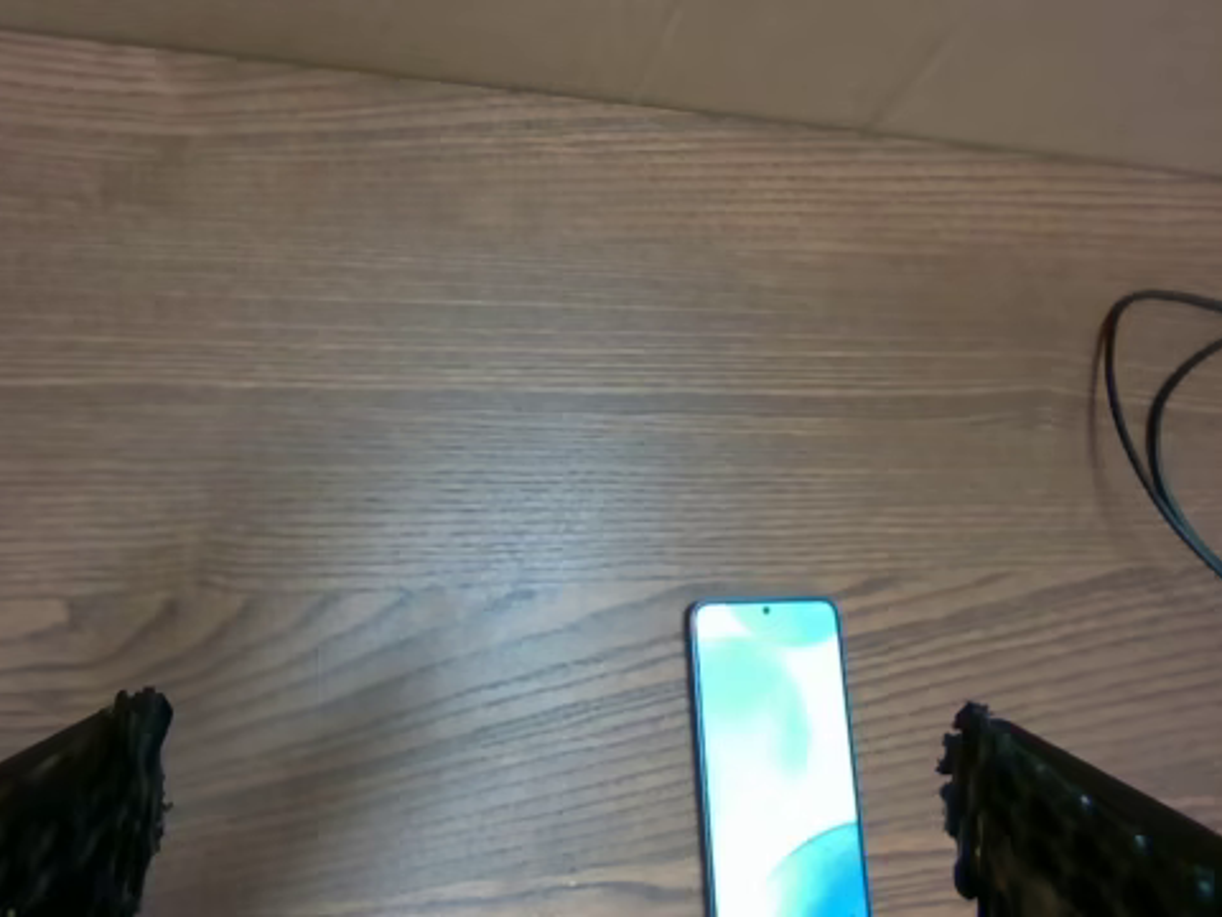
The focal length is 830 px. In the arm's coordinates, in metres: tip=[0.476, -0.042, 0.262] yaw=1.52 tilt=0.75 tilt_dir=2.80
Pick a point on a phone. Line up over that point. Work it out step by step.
Phone: pixel (785, 869)
Spot straight below the gripper: (394, 698)
Offset right in the picture ≈ 0.172 m
Offset up in the picture ≈ -0.071 m
Picture right, in the arm's axes = (cos(yaw), sin(yaw)) = (cos(1.52), sin(1.52)) = (0.051, 0.999)
Picture up, in the arm's axes = (-sin(yaw), cos(yaw)) = (-0.999, 0.051)
Move = offset right * picture right + offset up * picture up = 0.172 * (0.051, 0.999) + (-0.071) * (-0.999, 0.051) = (0.080, 0.168) m
New position = tip + move = (0.476, -0.042) + (0.080, 0.168) = (0.556, 0.126) m
Distance to move = sqrt(0.080^2 + 0.168^2) = 0.186 m
Lined up before moving (within 0.02 m)? 0.186 >= 0.02, so no
